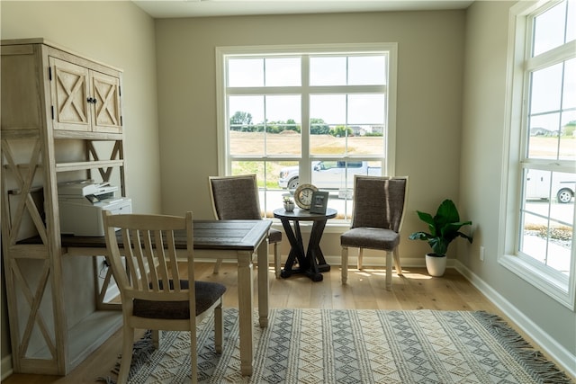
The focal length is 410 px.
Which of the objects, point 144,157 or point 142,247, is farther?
point 144,157

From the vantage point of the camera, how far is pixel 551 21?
2775 mm

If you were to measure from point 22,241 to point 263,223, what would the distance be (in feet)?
4.84

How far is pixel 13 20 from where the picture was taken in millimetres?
2424

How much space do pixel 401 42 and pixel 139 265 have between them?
3517 mm

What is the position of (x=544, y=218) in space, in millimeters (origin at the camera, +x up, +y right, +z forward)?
(-182, 1784, 2836)

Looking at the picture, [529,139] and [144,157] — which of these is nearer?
[529,139]

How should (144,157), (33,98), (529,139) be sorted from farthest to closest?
1. (144,157)
2. (529,139)
3. (33,98)

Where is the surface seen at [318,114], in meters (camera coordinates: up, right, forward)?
(0.86, 0.33, 4.50)

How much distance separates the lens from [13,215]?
7.64ft

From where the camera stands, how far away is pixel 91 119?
262 centimetres

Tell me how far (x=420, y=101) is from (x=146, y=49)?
9.66 ft

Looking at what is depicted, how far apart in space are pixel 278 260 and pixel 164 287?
2065 mm

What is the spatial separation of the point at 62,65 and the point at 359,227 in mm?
2936

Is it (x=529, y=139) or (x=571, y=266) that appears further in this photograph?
(x=529, y=139)

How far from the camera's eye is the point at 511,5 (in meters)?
3.13

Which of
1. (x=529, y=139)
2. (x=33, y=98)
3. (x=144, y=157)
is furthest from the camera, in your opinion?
(x=144, y=157)

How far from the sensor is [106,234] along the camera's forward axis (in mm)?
2062

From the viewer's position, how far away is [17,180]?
2252mm

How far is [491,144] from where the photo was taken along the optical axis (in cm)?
351

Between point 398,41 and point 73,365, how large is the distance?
402 cm

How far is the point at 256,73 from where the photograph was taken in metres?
4.52

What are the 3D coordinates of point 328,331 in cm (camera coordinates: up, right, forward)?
(-100, 29, 292)
